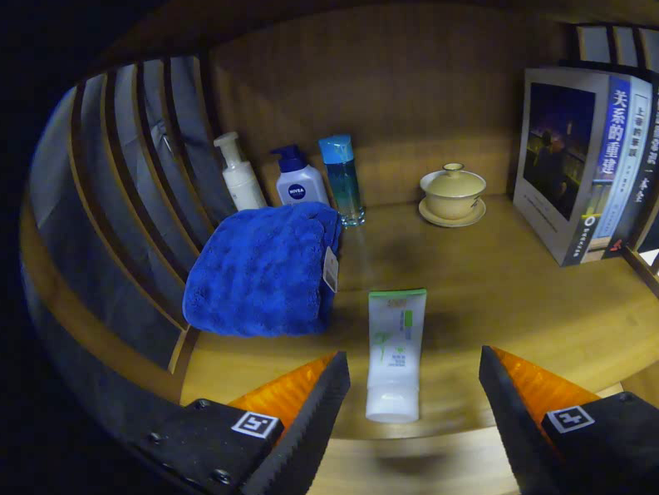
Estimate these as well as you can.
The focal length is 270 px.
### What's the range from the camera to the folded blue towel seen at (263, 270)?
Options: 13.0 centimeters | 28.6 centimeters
28.6 centimeters

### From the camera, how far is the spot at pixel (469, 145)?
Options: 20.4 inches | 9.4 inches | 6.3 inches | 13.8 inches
13.8 inches

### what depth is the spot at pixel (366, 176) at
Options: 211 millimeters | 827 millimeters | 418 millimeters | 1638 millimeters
418 millimeters

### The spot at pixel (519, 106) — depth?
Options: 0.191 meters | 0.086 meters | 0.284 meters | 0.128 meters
0.284 meters

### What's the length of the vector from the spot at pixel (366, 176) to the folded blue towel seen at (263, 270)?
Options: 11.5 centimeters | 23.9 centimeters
23.9 centimeters

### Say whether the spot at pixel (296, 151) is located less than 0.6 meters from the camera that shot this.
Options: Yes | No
Yes

